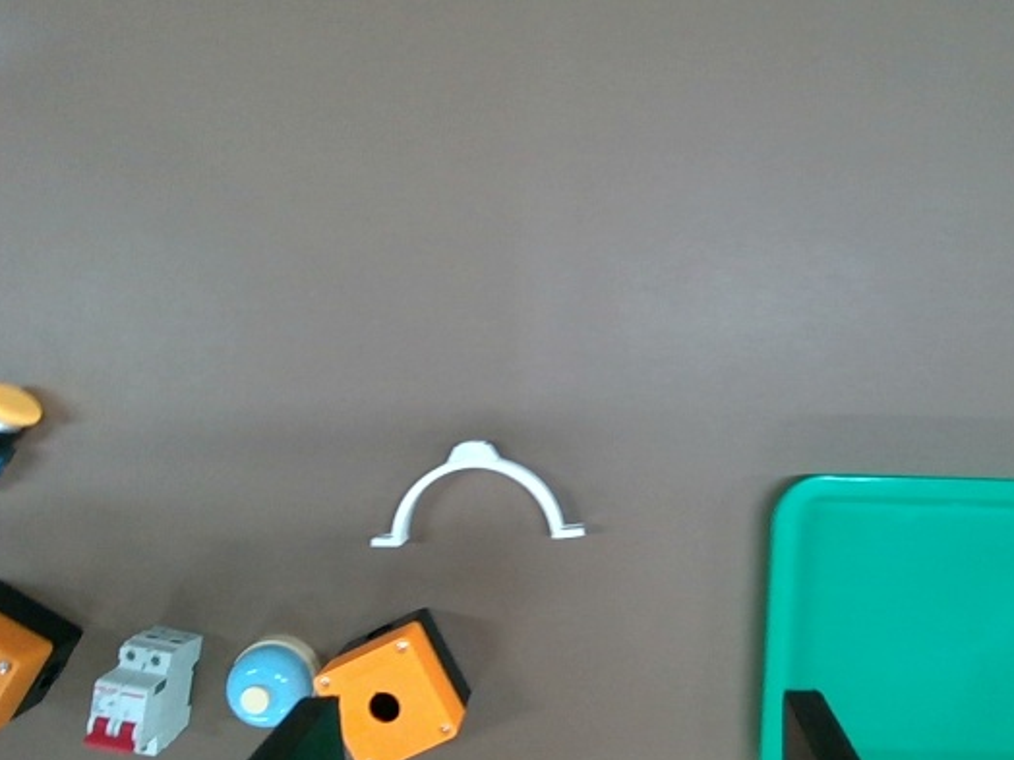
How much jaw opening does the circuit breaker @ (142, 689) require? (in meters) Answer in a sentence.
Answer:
The real-world width of the circuit breaker @ (142, 689) is close to 0.068 meters.
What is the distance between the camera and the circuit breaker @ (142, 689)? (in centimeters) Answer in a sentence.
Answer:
The circuit breaker @ (142, 689) has a depth from the camera of 49.8 centimeters.
